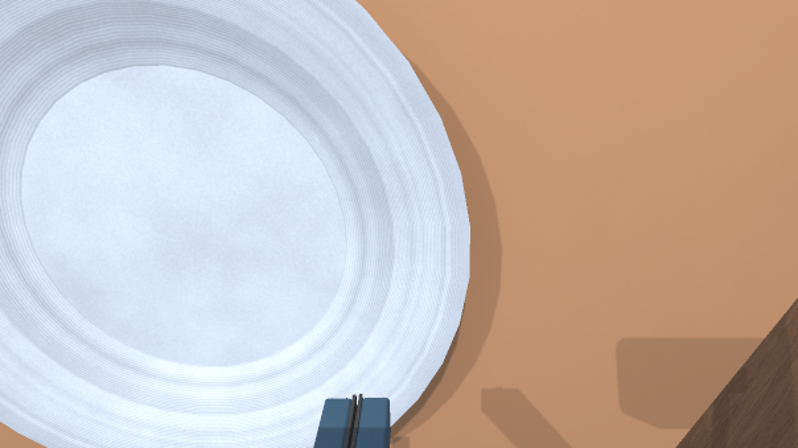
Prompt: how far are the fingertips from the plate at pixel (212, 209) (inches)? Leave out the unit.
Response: 3.7

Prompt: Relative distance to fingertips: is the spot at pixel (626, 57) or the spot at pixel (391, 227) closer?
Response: spot at pixel (391, 227)

